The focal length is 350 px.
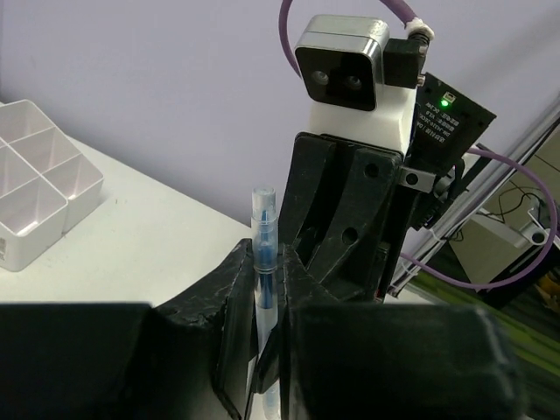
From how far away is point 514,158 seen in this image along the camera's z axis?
66.7 centimetres

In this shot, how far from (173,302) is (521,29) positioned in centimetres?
72.8

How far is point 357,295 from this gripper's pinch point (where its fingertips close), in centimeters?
6.6

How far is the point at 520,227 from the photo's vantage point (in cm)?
78.1

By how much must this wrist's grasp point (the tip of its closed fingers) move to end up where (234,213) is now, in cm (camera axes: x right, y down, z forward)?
(-10.3, -1.7, 66.9)

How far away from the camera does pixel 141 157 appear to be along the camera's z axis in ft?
2.543

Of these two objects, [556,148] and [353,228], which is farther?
[556,148]

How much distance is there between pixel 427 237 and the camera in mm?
771

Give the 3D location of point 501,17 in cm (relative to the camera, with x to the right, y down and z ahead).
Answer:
(36.8, -32.5, 56.4)

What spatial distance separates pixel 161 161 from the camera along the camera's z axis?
774 millimetres

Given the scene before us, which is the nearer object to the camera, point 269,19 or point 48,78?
point 269,19

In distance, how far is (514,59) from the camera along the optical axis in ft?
1.943

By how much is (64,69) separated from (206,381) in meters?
0.834

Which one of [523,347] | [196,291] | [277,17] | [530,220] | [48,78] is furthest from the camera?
[523,347]

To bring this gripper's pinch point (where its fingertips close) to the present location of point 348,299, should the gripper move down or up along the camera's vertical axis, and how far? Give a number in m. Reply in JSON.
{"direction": "down", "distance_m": 0.029}

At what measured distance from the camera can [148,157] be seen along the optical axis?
77.3 centimetres

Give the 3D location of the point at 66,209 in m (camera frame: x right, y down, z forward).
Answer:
(-0.309, -0.005, 0.492)

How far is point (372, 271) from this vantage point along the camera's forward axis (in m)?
0.189

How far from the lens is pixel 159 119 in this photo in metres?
0.726

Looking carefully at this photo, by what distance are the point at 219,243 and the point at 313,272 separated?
1.780 ft

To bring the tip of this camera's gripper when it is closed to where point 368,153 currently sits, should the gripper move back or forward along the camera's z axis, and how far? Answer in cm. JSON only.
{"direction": "forward", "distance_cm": 1.9}

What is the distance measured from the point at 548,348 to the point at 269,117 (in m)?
3.618

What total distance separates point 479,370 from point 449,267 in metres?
3.617

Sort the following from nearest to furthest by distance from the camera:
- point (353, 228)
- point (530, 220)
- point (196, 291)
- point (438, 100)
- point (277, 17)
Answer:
point (196, 291), point (353, 228), point (438, 100), point (277, 17), point (530, 220)

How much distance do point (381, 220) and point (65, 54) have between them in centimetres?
77.3

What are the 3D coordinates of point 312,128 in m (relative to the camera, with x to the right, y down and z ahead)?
(0.020, -0.051, 0.205)
